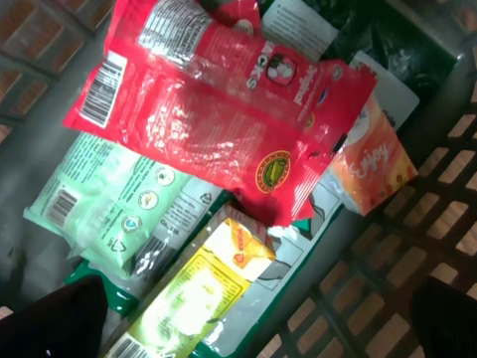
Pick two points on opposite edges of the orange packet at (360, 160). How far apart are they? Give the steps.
True span: about 5.6 cm
Edge pixels: (331, 184), (396, 133)
Span in the image = sqrt((396 - 331)^2 + (184 - 133)^2) = 83 px
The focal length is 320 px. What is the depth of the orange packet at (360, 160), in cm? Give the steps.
Depth = focal length * true span / span in the image = 320 * 5.6 / 83 = 21.6 cm
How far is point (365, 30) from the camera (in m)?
0.232
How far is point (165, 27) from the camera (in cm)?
17.4
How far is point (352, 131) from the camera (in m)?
0.205
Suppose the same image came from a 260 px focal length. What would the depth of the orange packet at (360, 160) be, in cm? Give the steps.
Depth = focal length * true span / span in the image = 260 * 5.6 / 83 = 17.5 cm
